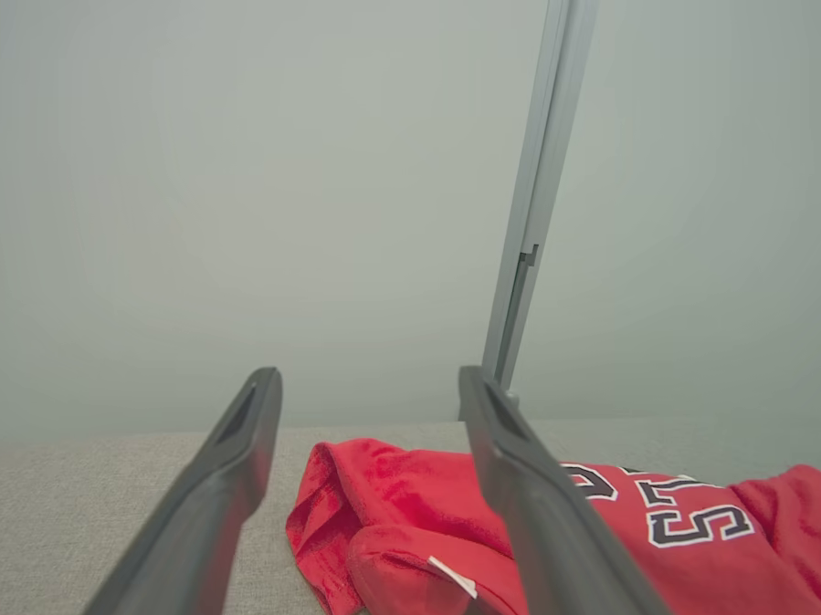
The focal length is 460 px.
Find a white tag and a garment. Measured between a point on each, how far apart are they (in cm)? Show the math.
White tag: pixel (464, 580), depth ≈ 20.7 cm
Garment: pixel (776, 557), depth ≈ 23.9 cm
Offset in the image plane ≈ 18.1 cm
Depth offset = 23.9 - 20.7 = 3.2 cm
Straight-line distance = √(offset in the image plane² + depth offset²) = √(18.1² + 3.2²) = 18.4 cm
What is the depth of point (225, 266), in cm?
62.7
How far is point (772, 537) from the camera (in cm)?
26.3
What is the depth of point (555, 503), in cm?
6.8
